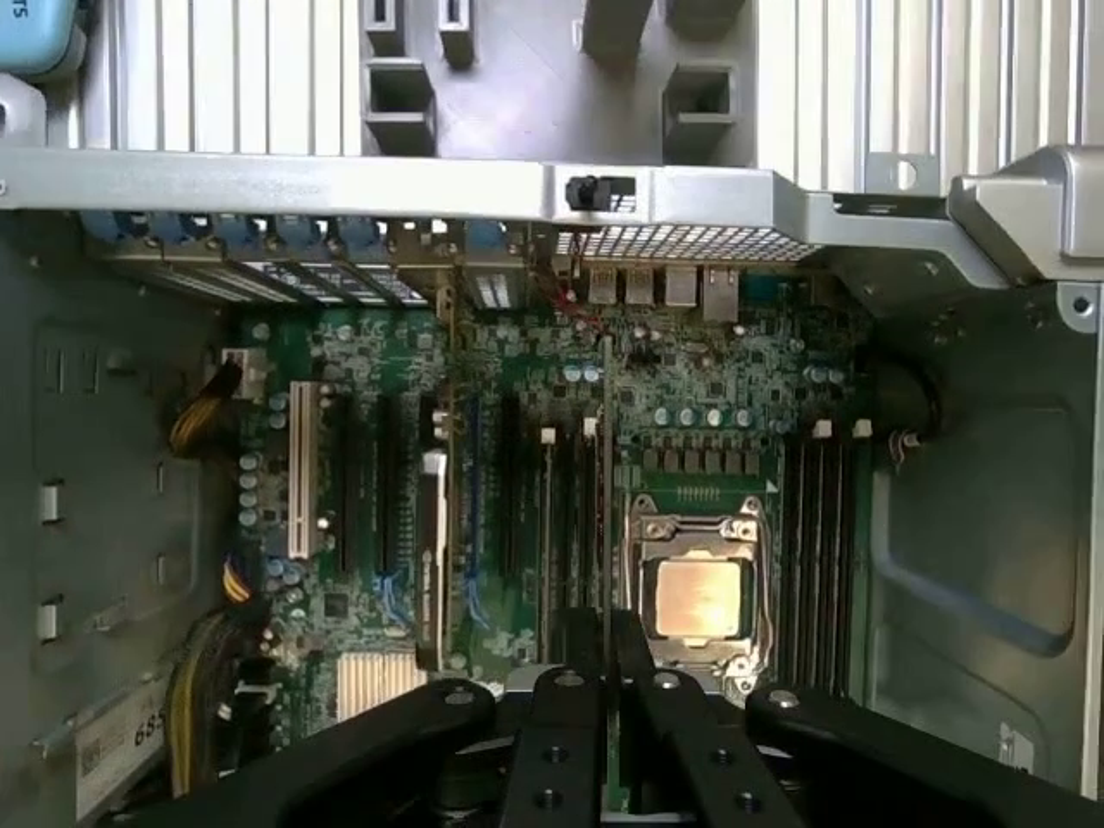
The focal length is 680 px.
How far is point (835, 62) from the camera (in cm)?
36.5
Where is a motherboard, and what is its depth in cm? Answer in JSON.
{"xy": [457, 478], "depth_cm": 28.6}
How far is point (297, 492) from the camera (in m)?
0.33
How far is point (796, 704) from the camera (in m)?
0.10
